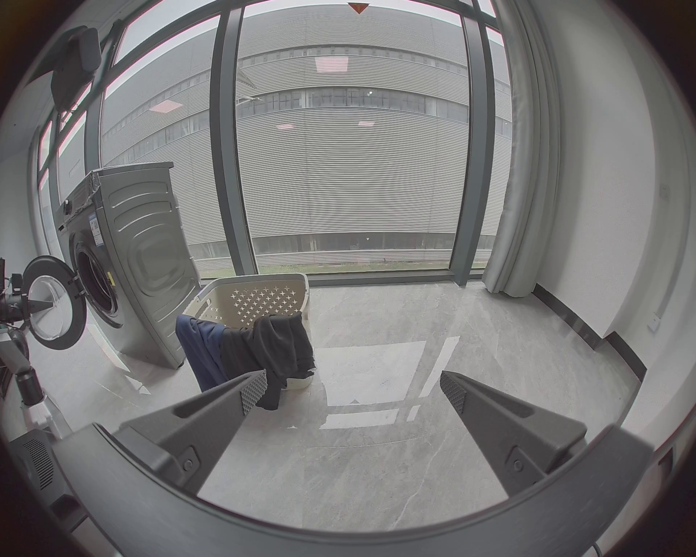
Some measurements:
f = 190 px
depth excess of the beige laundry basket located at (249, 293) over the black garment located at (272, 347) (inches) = 9.6
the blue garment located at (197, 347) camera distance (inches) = 16.0
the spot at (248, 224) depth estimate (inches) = 43.8
